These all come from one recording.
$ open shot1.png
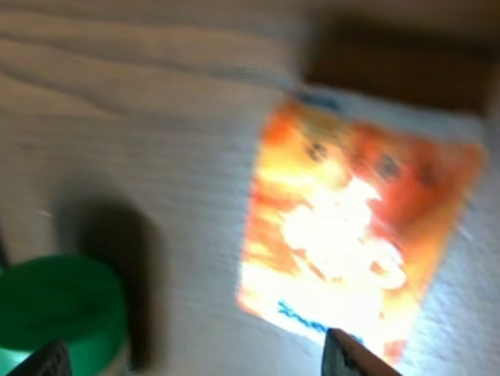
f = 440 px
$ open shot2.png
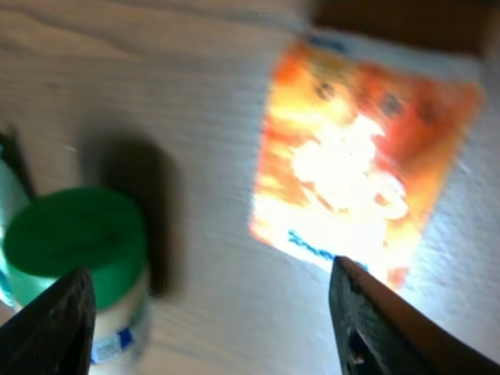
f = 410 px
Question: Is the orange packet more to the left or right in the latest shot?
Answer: Right.

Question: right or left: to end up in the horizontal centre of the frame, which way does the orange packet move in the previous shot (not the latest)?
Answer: Left.

